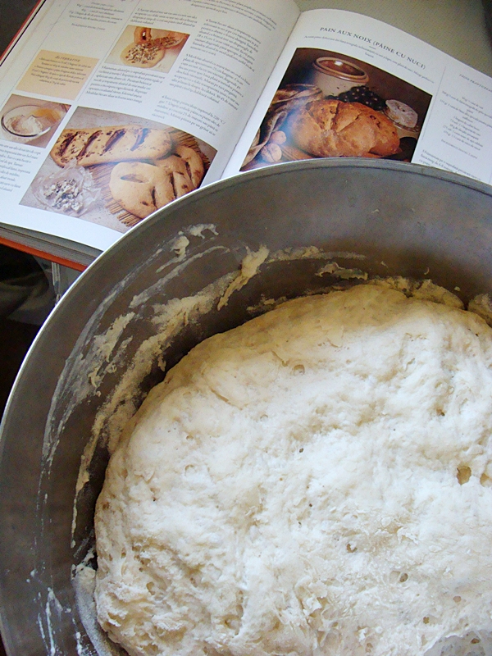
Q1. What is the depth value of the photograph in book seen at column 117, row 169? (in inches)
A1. It's roughly 16.2 in from the lens.

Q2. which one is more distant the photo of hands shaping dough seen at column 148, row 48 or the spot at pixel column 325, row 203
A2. The photo of hands shaping dough seen at column 148, row 48 is the more distant one.

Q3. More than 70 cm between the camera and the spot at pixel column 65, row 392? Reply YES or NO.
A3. NO

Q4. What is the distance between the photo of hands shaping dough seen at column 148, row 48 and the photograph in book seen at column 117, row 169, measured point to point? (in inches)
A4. Looks like 3.9 in.

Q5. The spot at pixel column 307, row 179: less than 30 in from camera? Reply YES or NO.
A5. YES

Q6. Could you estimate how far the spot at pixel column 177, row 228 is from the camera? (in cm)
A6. 35.6 cm or so.

